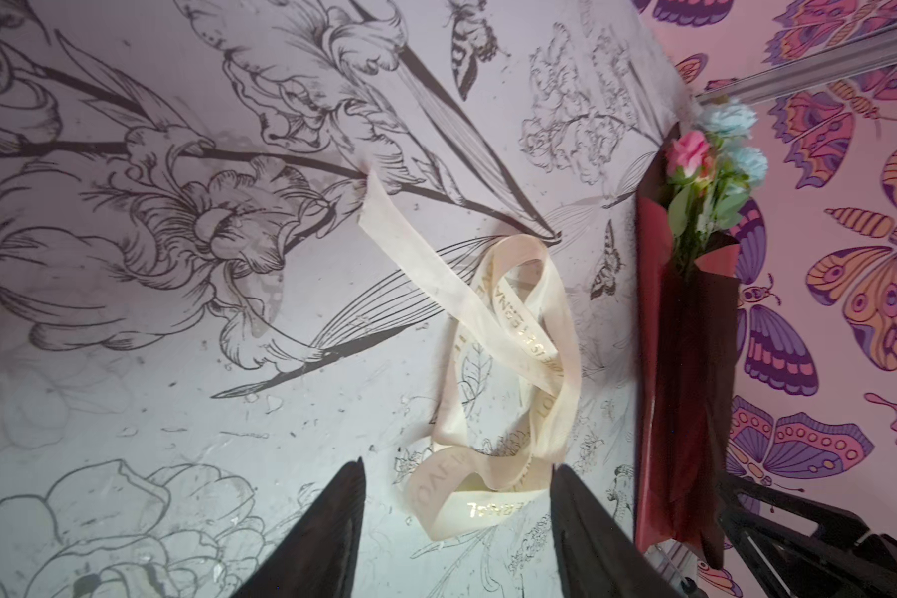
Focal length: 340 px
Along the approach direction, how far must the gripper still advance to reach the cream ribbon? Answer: The cream ribbon lies ahead of the gripper tips, along the gripper axis, by 6.2 cm.
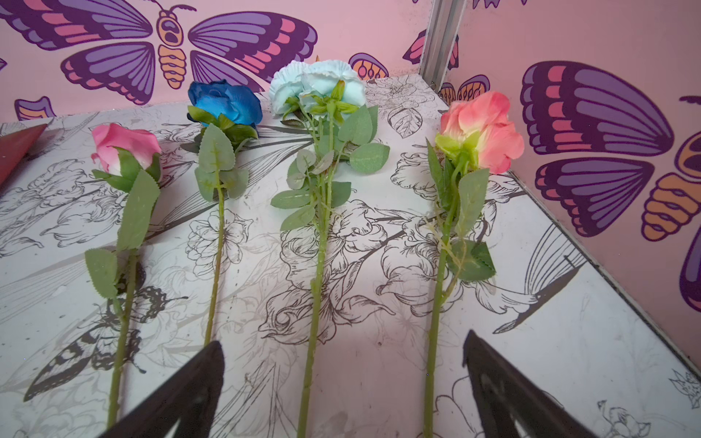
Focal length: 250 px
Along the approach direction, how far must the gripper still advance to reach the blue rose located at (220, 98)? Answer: The blue rose located at (220, 98) lies ahead of the gripper tips, along the gripper axis, by 20.9 cm.
